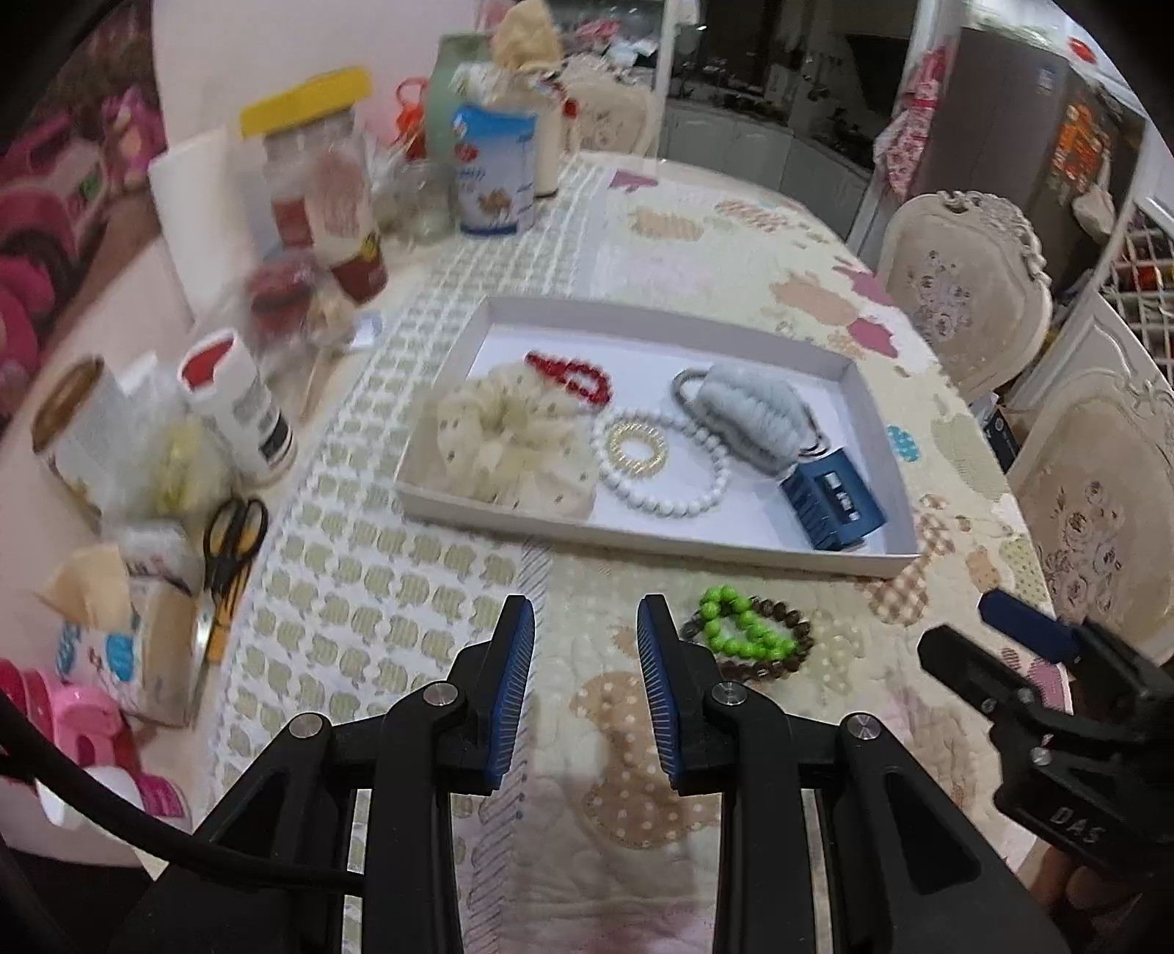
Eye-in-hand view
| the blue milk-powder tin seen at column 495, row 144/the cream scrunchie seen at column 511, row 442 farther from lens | The blue milk-powder tin. |
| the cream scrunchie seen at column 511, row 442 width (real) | 0.090 metres. |
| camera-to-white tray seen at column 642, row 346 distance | 0.372 metres. |
